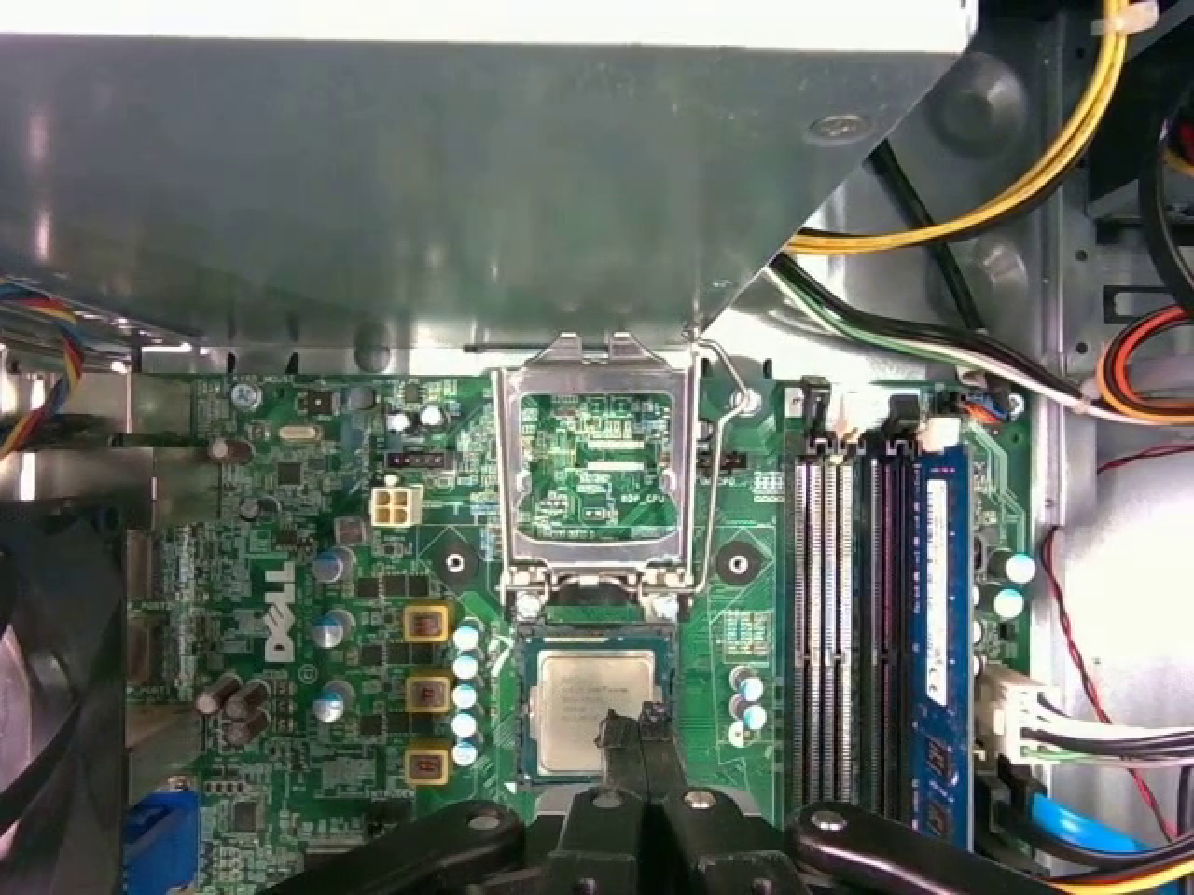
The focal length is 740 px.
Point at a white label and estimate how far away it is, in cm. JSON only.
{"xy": [939, 489], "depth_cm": 17.7}
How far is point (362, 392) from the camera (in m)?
0.194
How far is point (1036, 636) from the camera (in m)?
0.209
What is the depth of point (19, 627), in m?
0.129
